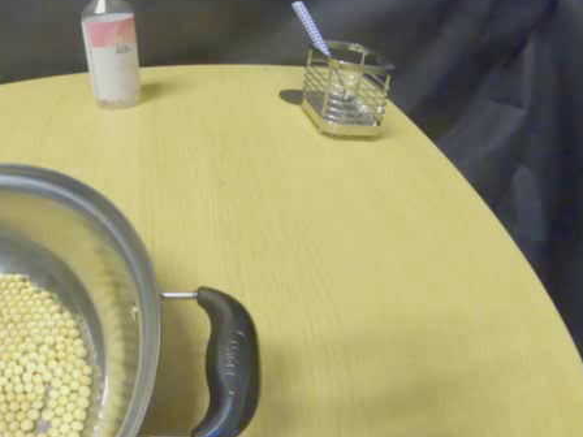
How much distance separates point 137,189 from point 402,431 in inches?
11.67

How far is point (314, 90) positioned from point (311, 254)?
10.38 inches

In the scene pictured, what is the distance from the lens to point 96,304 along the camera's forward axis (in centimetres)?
21.6

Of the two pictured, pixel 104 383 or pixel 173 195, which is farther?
pixel 173 195

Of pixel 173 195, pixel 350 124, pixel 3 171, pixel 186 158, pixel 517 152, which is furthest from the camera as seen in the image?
pixel 517 152

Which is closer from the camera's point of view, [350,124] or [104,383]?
[104,383]

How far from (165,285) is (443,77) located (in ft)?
2.274

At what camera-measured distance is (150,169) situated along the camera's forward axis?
1.228ft

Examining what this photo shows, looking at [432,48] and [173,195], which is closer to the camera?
[173,195]

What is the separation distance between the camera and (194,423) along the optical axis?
0.193 m

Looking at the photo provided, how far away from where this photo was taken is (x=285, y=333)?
25.1 cm

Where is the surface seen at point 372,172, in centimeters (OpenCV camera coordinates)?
(8.4, -5.4, 42.0)

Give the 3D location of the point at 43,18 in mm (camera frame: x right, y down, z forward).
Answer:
(-350, -381, 508)

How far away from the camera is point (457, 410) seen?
0.223 meters

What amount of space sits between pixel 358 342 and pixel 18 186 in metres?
0.243

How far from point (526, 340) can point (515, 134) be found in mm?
662

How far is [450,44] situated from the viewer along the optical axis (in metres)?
0.669

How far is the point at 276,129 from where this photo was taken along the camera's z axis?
46.6 cm

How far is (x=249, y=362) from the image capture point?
153mm

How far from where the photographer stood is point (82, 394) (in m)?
0.186

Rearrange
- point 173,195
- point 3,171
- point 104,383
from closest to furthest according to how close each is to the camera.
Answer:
point 104,383 < point 3,171 < point 173,195

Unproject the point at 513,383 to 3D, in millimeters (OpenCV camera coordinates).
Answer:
(165, 117, 246)

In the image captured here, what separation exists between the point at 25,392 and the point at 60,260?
0.315 ft
